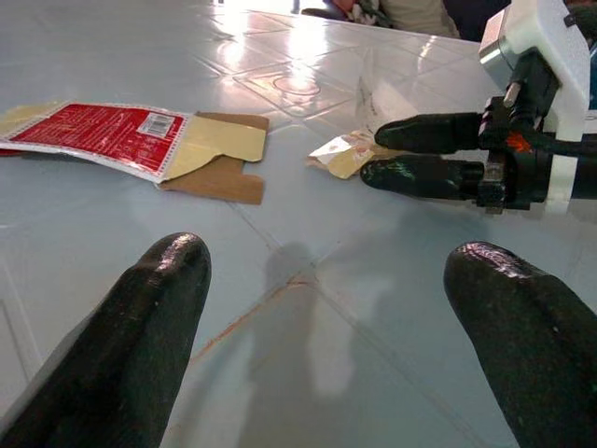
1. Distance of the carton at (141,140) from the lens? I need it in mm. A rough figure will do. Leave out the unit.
242
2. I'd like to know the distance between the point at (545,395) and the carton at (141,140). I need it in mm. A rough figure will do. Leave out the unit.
241
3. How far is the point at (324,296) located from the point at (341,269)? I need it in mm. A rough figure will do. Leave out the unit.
21
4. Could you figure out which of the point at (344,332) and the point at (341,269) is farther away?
point at (341,269)
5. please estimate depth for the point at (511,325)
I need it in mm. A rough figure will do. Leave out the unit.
76
